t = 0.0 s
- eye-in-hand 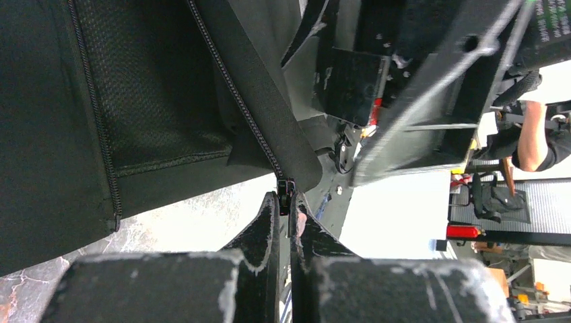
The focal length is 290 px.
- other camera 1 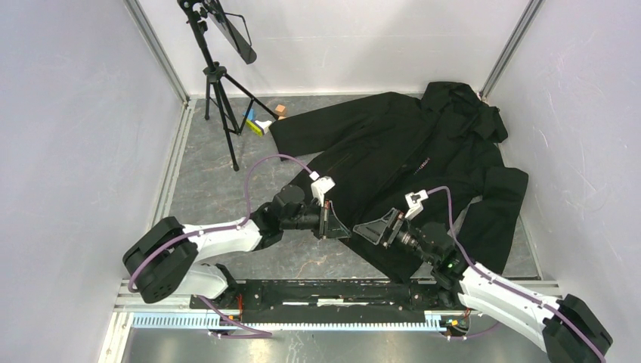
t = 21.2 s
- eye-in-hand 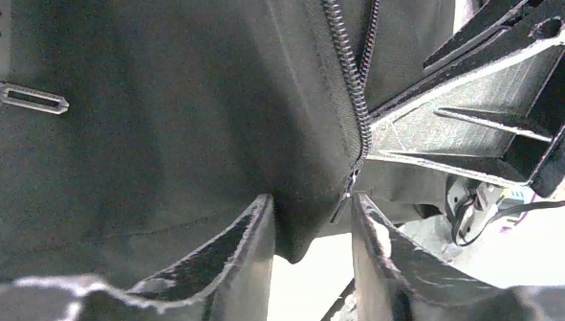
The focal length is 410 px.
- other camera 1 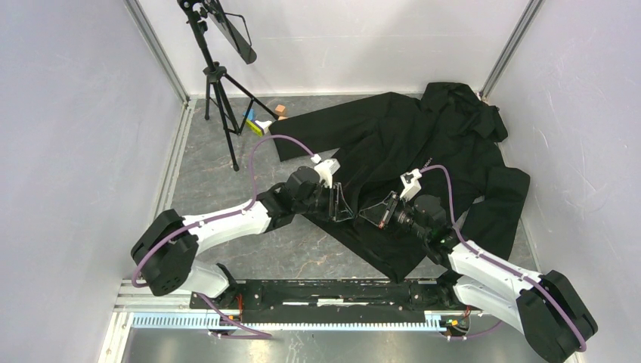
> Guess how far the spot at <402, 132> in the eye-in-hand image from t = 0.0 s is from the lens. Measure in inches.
It's 5 inches away.
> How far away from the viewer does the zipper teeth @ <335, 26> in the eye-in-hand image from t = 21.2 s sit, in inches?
About 5 inches from the camera.
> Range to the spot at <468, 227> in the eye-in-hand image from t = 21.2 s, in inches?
Around 15 inches.
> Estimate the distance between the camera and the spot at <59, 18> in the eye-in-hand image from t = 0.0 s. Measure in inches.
7 inches from the camera.
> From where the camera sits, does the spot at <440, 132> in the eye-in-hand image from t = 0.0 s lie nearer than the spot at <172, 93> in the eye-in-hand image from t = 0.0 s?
Yes
